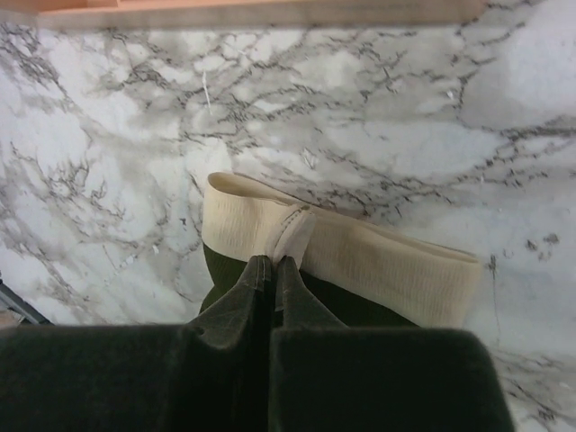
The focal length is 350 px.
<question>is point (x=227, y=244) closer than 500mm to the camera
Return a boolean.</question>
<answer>true</answer>
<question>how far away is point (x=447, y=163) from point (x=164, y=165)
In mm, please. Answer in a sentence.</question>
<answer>The distance separating point (x=164, y=165) and point (x=447, y=163) is roughly 187mm.</answer>
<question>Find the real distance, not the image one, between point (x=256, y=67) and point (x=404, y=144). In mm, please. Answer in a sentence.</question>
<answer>The straight-line distance between point (x=256, y=67) and point (x=404, y=144) is 90mm.</answer>
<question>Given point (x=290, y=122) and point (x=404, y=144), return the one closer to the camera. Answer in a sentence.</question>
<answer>Between point (x=404, y=144) and point (x=290, y=122), the nearer to the camera turns out to be point (x=404, y=144).</answer>
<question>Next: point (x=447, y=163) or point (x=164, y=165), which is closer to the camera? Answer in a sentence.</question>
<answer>Of the two, point (x=447, y=163) and point (x=164, y=165), the one nearest the camera is point (x=447, y=163).</answer>
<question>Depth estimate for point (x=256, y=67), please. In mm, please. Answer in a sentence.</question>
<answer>Point (x=256, y=67) lies at roughly 190mm from the camera.</answer>
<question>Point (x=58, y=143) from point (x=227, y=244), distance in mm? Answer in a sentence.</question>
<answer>In the real scene, point (x=58, y=143) and point (x=227, y=244) are separated by 237mm, point to point.</answer>
